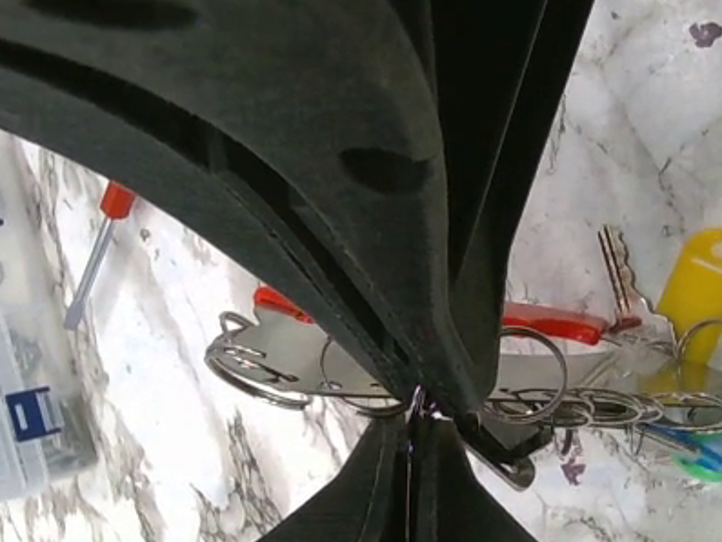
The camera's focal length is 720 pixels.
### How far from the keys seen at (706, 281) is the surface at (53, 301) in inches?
Approximately 14.2 inches

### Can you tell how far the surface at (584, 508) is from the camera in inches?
Approximately 9.7 inches

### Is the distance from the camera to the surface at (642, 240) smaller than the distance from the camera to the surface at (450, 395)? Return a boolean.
False

